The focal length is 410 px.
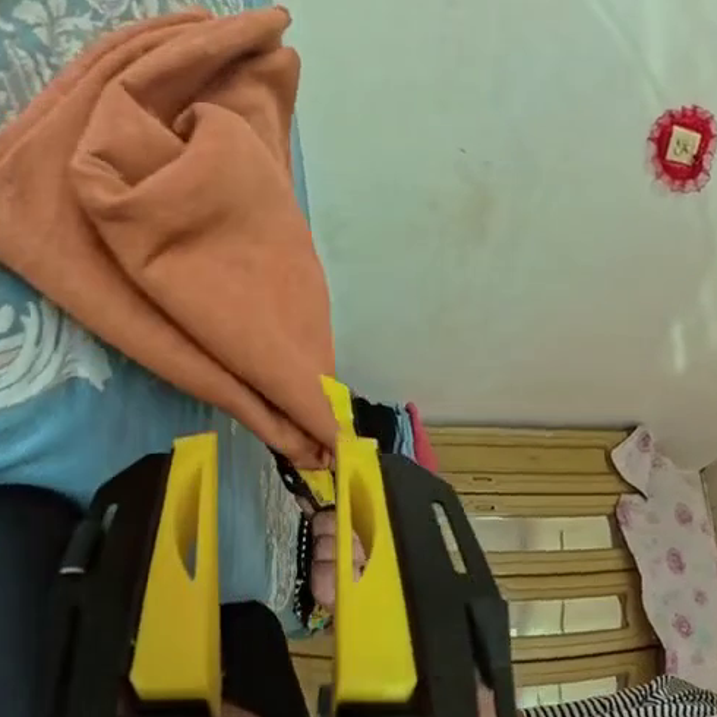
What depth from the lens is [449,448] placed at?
2622 mm

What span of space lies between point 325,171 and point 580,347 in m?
1.61

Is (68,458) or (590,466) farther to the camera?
(590,466)

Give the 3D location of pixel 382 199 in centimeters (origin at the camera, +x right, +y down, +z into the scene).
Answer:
(10.5, -59.8, 153.8)

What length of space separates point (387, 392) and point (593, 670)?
2.15m

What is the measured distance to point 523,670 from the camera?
71.57 inches

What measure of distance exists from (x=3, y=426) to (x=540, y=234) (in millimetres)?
1849

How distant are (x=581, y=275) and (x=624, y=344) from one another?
2.097 feet

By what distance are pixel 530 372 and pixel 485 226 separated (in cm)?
104.3

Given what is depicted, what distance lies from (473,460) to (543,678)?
1.41 meters

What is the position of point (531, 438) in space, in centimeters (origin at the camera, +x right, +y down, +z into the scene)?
(119.2, 48.6, 268.3)

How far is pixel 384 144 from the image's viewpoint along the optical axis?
4.482 ft

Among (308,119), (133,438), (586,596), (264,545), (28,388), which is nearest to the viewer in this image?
(28,388)

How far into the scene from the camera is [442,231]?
5.432 feet

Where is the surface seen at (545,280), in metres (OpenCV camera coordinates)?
(0.854, -0.380, 1.835)

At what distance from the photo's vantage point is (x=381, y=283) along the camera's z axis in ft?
6.09

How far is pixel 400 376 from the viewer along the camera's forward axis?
2.38 metres

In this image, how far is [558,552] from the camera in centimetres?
224.7

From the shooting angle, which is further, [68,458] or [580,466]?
[580,466]

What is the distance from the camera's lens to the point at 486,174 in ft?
4.79

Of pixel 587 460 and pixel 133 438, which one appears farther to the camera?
pixel 587 460

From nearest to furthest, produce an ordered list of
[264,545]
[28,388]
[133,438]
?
[28,388]
[133,438]
[264,545]

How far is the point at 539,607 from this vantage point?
204.9cm
